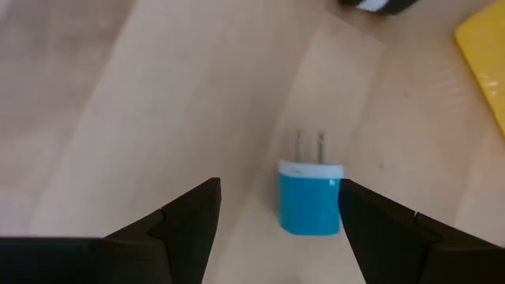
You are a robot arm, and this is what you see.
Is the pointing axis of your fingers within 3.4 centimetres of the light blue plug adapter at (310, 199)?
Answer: Yes.
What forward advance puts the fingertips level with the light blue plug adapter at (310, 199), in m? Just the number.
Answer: 0.007
